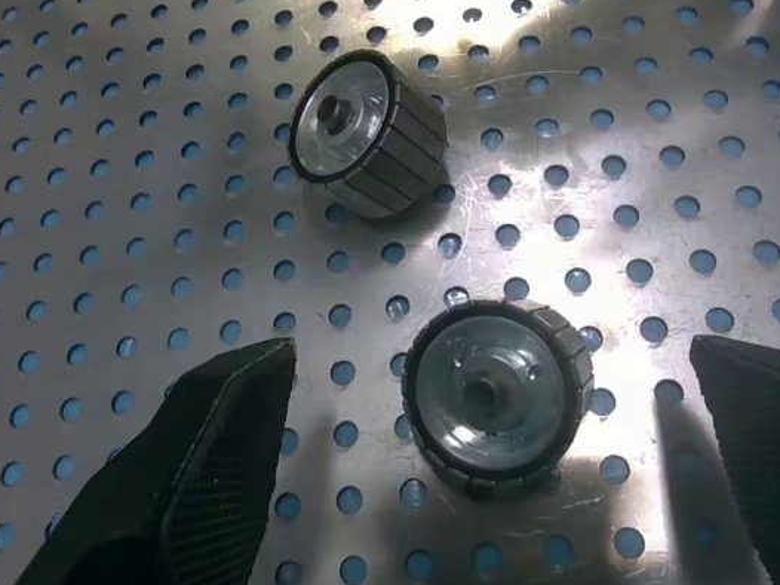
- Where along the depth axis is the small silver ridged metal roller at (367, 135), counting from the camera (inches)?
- approximately 5.2 inches
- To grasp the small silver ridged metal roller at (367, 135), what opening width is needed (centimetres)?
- approximately 4.0 centimetres
